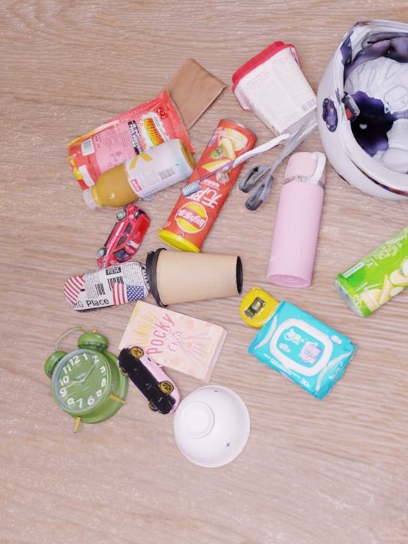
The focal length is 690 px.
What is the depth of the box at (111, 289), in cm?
111.7
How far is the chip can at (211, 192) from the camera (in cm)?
110.3
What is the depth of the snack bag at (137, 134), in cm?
119.3
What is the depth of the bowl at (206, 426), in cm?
98.4
